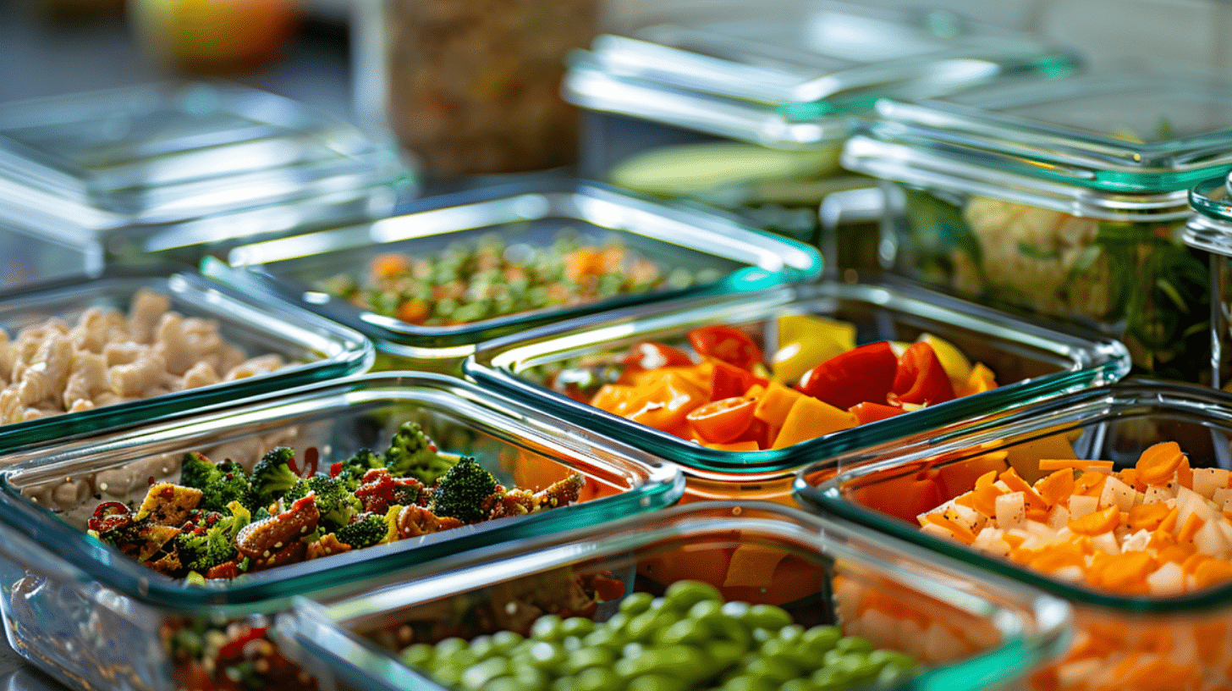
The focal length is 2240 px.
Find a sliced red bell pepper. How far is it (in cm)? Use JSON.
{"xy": [853, 377], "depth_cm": 69.5}
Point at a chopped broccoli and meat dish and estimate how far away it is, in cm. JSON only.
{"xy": [310, 507], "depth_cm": 60.6}
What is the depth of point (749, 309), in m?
0.773
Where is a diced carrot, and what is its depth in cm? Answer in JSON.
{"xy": [1073, 464], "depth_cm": 64.4}
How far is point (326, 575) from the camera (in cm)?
55.2
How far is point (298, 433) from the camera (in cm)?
67.8
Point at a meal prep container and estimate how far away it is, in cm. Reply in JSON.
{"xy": [756, 315], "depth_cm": 77.1}
